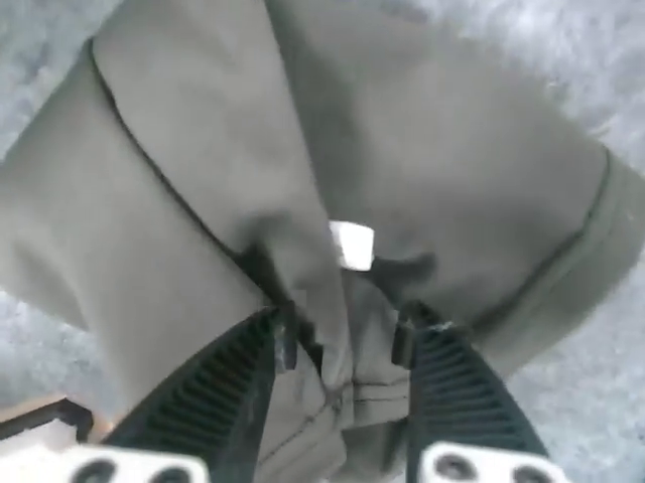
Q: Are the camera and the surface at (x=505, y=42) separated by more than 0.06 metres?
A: yes
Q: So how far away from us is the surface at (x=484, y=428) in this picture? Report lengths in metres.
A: Its depth is about 0.083 metres.
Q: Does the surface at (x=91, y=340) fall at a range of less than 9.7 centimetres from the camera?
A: no
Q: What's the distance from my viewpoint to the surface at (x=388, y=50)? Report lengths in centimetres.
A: Around 13.7 centimetres.
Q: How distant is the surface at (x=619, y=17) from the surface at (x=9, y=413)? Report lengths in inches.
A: Straight line: 11.0 inches.
